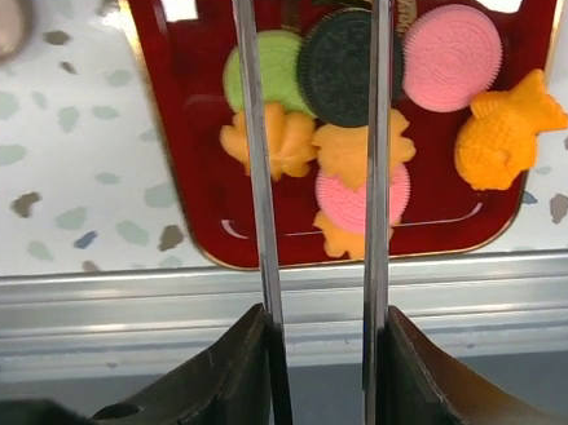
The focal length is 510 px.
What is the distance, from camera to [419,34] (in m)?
0.21

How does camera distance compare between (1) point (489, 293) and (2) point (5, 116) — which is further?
(1) point (489, 293)

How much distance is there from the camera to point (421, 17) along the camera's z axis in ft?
0.70

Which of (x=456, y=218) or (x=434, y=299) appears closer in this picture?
(x=456, y=218)

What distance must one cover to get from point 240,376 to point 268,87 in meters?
0.15

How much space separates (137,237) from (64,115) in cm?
7.3

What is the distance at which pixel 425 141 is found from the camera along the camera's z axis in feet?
0.81

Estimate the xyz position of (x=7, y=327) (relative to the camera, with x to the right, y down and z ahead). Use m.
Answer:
(-0.172, 0.072, 0.326)

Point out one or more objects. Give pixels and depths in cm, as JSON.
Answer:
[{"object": "red tray", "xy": [167, 67], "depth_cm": 22.6}, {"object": "cookies", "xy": [356, 146], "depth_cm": 22.4}]

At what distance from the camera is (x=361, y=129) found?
0.22 metres

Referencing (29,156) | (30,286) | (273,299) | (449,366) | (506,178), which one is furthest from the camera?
(30,286)

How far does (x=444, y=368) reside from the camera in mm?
92

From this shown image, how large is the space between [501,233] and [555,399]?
0.20 meters

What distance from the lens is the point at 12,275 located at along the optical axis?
0.30m

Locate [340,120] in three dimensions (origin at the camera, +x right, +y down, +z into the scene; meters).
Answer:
(0.024, -0.038, 0.216)

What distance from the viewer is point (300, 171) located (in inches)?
9.51

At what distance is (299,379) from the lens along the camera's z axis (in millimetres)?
352

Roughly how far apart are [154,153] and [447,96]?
14.0cm
